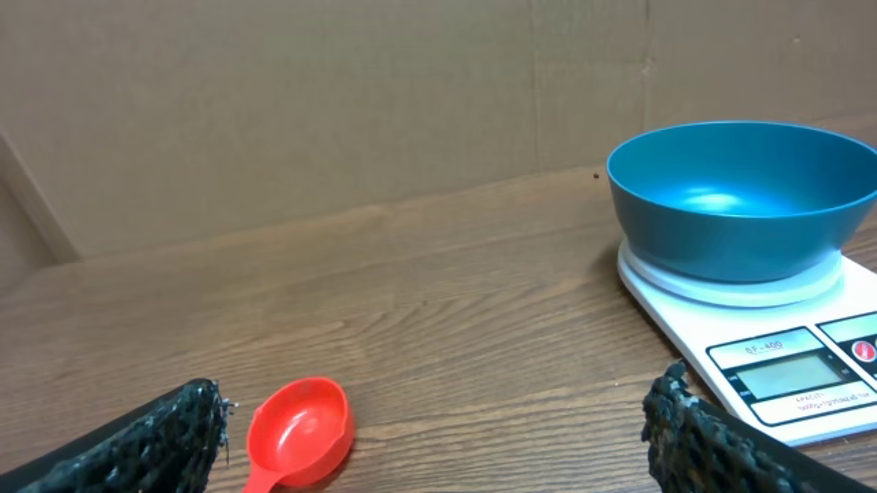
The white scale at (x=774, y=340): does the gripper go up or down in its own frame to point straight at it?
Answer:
down
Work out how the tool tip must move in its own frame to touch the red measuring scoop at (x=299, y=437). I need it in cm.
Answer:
left: 9.0 cm, down: 16.2 cm, forward: 12.9 cm
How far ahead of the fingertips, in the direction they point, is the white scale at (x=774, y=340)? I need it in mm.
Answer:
151 mm
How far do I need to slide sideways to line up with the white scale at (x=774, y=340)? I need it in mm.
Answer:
right: 209 mm
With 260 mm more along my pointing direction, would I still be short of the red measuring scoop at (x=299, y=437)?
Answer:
no
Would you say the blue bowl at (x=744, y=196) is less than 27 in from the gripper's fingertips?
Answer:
yes
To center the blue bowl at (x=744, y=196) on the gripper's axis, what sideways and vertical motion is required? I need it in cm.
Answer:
right: 25.7 cm, down: 5.4 cm
